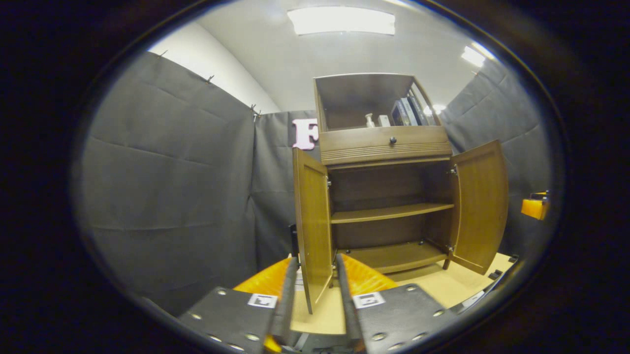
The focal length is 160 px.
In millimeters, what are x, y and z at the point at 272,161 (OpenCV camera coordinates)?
(-336, -162, 1257)

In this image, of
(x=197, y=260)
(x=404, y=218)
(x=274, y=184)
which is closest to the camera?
(x=197, y=260)

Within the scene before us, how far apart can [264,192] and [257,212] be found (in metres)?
0.18

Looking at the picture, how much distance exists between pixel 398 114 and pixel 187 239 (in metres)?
1.38

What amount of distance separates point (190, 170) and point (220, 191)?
9.84 inches

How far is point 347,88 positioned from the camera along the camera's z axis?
2.677ft

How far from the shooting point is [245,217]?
3.322 feet

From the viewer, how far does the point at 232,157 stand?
1021 mm

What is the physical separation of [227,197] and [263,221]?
37.5 centimetres

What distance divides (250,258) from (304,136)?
1.19 metres

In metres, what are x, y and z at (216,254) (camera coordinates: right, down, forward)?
(-0.561, 0.498, 0.681)

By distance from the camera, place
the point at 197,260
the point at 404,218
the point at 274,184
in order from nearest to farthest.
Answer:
1. the point at 197,260
2. the point at 404,218
3. the point at 274,184

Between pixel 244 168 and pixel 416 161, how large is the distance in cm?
111.3

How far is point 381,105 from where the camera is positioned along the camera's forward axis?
908mm

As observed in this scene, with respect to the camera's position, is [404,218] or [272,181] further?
[272,181]

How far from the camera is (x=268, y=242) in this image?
1.12 meters

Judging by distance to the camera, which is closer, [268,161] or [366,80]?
[366,80]

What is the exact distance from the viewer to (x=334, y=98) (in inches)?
35.16

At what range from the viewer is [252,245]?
988mm

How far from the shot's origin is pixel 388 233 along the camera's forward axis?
0.78m

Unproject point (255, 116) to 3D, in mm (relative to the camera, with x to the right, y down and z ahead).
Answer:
(-573, -695, 1356)

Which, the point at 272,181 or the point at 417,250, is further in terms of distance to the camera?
the point at 272,181

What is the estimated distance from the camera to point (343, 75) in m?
0.72
